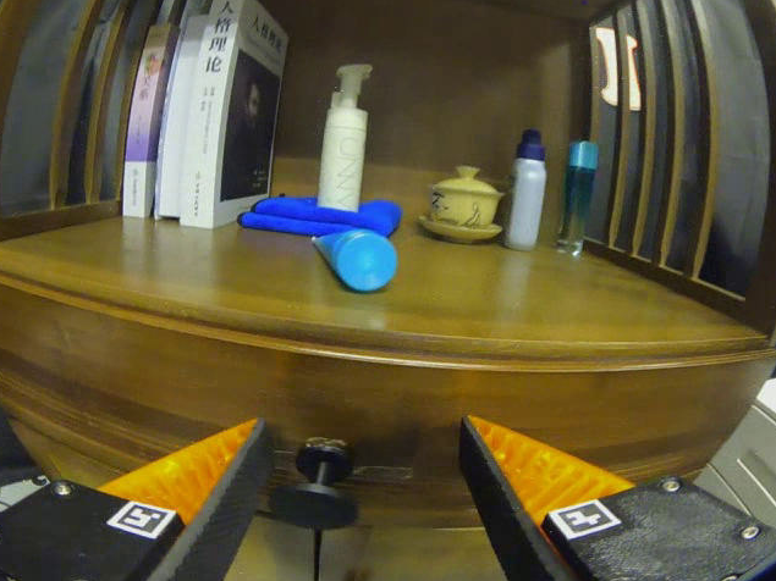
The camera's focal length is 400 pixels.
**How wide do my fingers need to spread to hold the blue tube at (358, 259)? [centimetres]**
Best guess: 3.5 centimetres.

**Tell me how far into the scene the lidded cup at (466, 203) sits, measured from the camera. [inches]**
It's roughly 14.5 inches from the lens.

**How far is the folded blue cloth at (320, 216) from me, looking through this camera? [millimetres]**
I'd say 354 millimetres.

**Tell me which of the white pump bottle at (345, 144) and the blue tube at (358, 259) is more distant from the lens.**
The white pump bottle is further away.

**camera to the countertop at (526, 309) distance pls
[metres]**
Approximately 0.193 metres.

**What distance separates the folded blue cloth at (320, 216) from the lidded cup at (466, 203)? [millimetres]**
Estimated: 137 millimetres.

